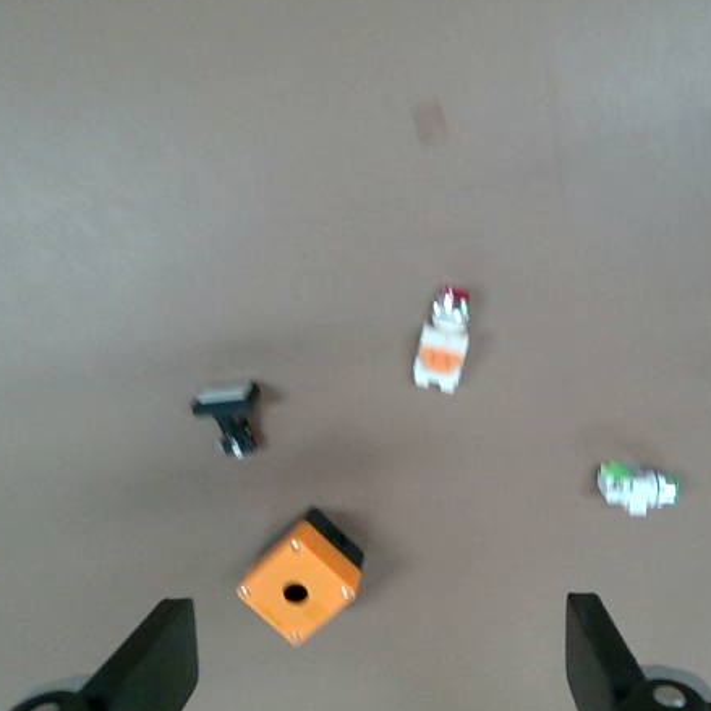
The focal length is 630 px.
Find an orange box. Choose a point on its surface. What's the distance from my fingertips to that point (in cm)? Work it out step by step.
Where the fingertips would meet: at (385, 610), depth ~ 16.4 cm
Orange box: at (306, 577), depth ~ 52.1 cm
Forward = object depth - fingertip depth = 52.1 - 16.4 = 35.7 cm
Right of the fingertips ~ -8.7 cm
Down from the fingertips ~ 10.8 cm
Total distance = sqrt(forward**2 + right**2 + down**2) = sqrt(35.7**2 + (-8.7)**2 + 10.8**2) = 38.3 cm
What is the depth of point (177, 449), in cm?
56.3
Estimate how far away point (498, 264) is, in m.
0.510
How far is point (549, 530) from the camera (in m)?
0.570
